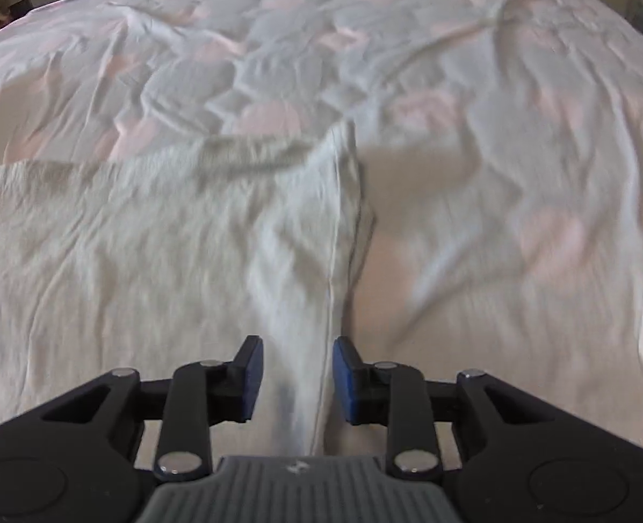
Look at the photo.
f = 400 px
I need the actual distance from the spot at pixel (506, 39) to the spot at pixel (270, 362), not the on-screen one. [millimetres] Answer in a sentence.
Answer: The distance separating the spot at pixel (506, 39) and the spot at pixel (270, 362) is roughly 477 mm.
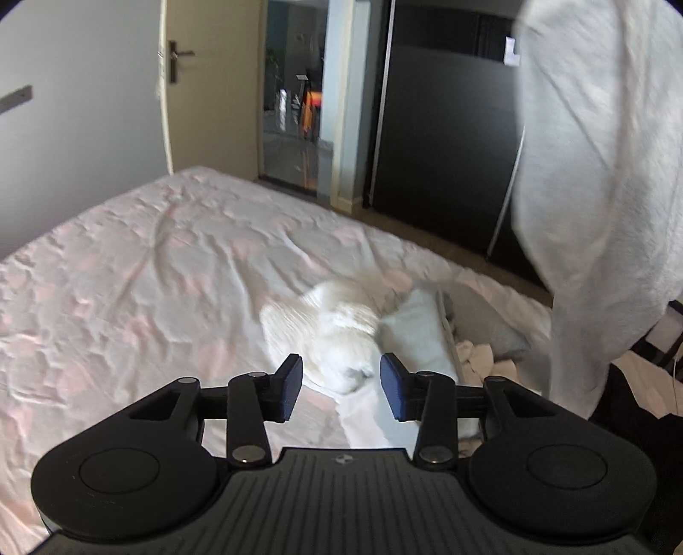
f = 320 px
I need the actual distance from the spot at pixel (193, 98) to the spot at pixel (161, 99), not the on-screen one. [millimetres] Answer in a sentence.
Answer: The distance separating the spot at pixel (193, 98) and the spot at pixel (161, 99) is roughly 169 mm.
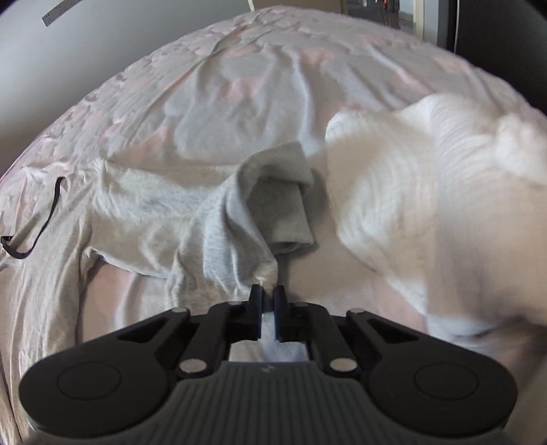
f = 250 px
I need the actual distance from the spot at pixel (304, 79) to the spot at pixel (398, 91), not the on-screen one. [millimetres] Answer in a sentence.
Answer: The distance separating the spot at pixel (304, 79) and the spot at pixel (398, 91) is roughly 127 mm.
